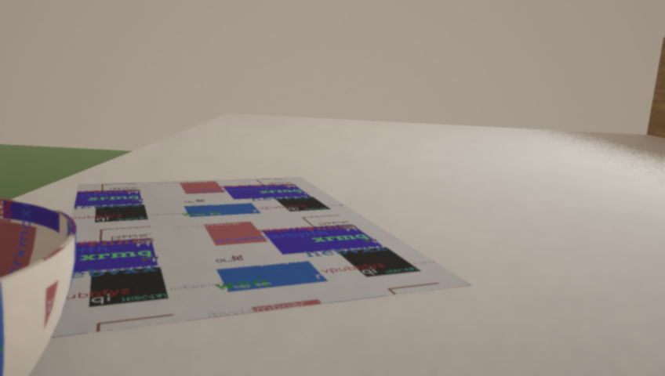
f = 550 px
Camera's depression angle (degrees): 13
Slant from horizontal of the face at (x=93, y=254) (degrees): 0
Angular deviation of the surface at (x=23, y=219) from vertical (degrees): 4
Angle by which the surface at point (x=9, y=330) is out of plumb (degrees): 11
